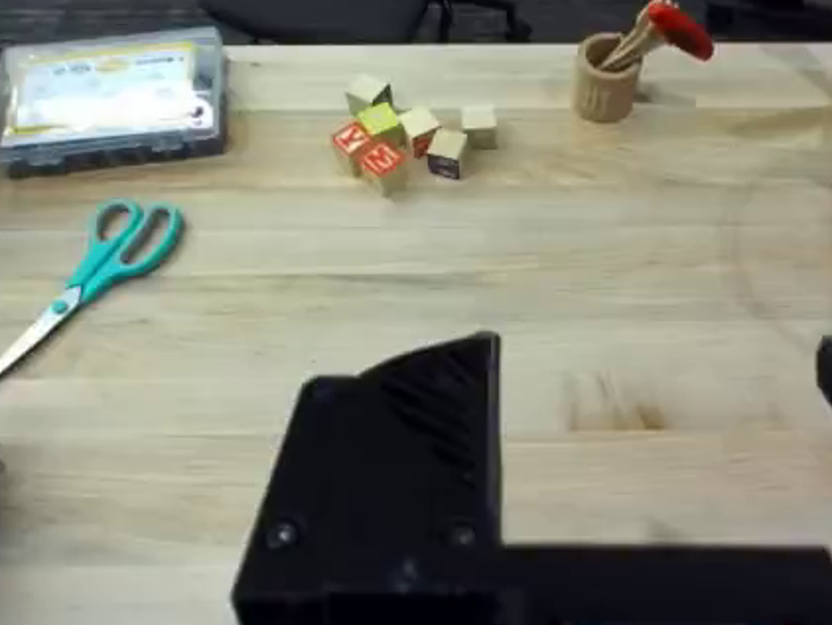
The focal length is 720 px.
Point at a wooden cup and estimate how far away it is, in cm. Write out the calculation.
Position in the image: (606, 89)
Opposite edges: (603, 122), (610, 33)
Size in pixels = √((610 − 603)² + (122 − 33)²) = 89 px
Physical size ≈ 7.8 cm
Distance from the camera = focal length × physical size ÷ size in pixels = 720 × 7.8 ÷ 89 = 63.1 cm
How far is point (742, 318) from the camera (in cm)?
58.4
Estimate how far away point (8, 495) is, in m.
0.517
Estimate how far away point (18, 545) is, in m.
0.502
